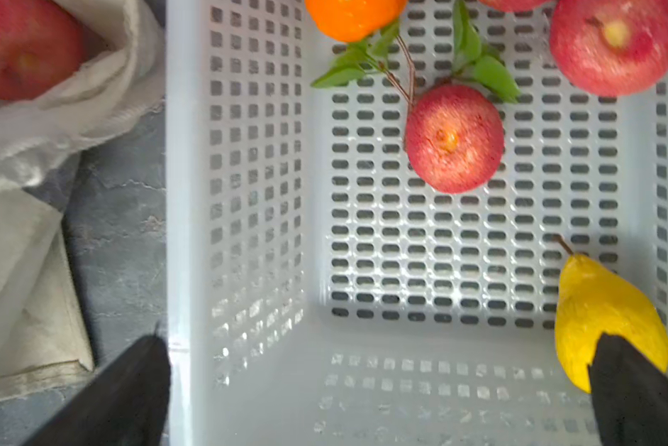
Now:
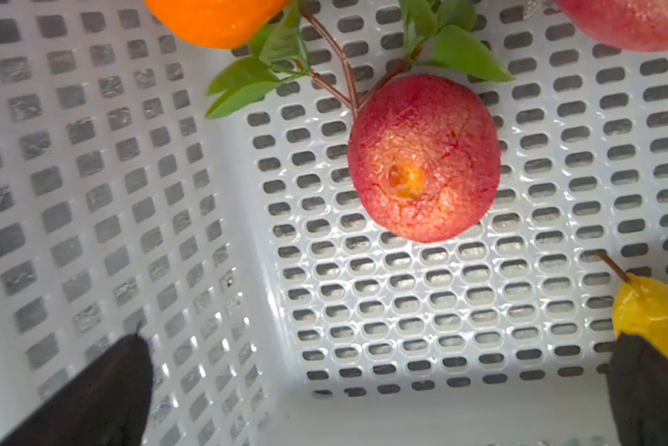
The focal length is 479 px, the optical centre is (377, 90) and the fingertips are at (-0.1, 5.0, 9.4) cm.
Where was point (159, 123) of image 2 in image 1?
[286, 80]
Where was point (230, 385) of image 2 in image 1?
[286, 275]
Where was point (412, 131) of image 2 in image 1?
[456, 110]
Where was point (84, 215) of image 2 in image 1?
[245, 118]
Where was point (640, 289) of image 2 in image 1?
[580, 259]
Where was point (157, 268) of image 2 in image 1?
[268, 171]
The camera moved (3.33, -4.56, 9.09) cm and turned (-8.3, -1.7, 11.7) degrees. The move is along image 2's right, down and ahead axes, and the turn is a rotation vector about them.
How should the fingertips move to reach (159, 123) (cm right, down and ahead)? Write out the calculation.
Same point in image 1: (286, 80)
Lens distortion: small
Corrected for the turn = (286, 80) rotated by (8.3, 1.7, -11.7) degrees = (292, 28)
Disparity in x = 292 − 159 = 133 px
Pixels from centre = 292 − 377 = -85 px
Depth = (focal length × move right − pixels from centre × move ahead) / disparity = (479 × 3.33 − (-85) × 9.09) / 133 = (1595.07 − (-772.65)) / 133 = 2367.72 / 133 = 17.8 cm
Right of the camera = (x − centre x) × depth / focal length = (159 − 377) × 17.8 / 479 = -8.1 cm
Down from the camera = (y − centre y) × depth / focal length = (123 − 90) × 17.8 / 479 = 1.2 cm
Offset = (right, down, depth) − fingertips = (-8.1, 1.2, 17.8) − (-0.1, 5.0, 9.4) = (-8.0, -3.8, 8.4) cm
Would the fingertips close on that exact spot? no
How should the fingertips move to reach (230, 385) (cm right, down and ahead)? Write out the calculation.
Same point in image 1: (286, 275)
Lens distortion: small
Corrected for the turn = (286, 275) rotated by (8.3, 1.7, -11.7) degrees = (335, 211)
Disparity in y = 211 − 385 = -174 px
Pixels from centre = 211 − 90 = 121 px
Depth = (focal length × move down − pixels from centre × move ahead) / disparity = (479 × (-4.56) − 121 × 9.09) / (-174) = (-2184.24 − 1099.89) / (-174) = -3284.13 / (-174) = 18.9 cm
Right of the camera ≈ -5.8 cm
Down from the camera ≈ 10.9 cm
Offset = (right, down, depth) − fingertips = (-5.8, 10.9, 18.9) − (-0.1, 5.0, 9.4) = (-5.7, 5.9, 9.5) cm
Would the fingertips close on that exact spot? no
